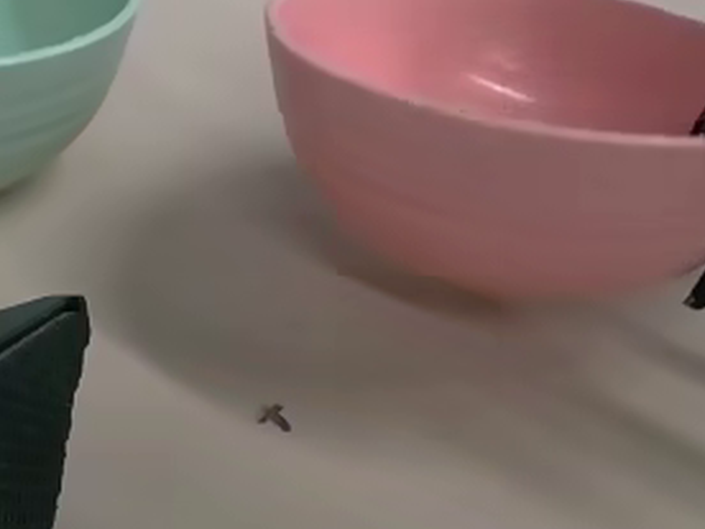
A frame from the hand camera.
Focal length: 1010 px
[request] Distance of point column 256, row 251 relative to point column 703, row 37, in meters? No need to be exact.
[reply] 0.14 meters.
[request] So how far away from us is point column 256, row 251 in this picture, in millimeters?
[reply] 280 millimeters.
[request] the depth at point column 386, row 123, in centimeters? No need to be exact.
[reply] 21 centimeters.
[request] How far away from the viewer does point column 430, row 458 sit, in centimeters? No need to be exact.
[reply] 22 centimeters.
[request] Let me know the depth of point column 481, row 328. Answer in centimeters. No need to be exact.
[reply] 27 centimeters.
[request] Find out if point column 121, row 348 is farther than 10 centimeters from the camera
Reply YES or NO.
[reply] YES.
